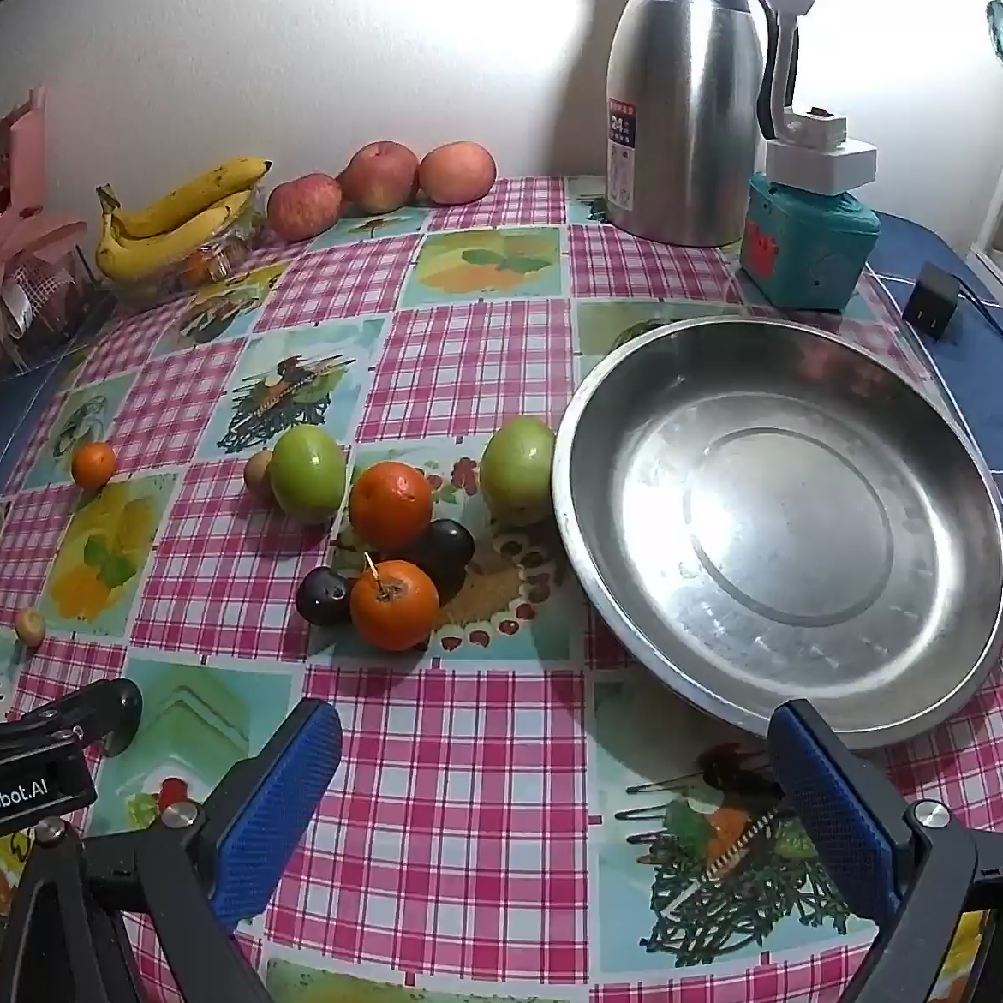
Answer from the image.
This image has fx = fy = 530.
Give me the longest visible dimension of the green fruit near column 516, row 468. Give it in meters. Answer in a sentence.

I'd say 0.052 meters.

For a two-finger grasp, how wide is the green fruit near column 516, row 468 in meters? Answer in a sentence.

It's about 0.031 meters across.

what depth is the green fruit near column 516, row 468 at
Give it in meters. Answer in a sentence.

I'd say 0.216 meters.

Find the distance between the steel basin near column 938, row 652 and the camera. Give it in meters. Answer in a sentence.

The depth is 0.190 meters.

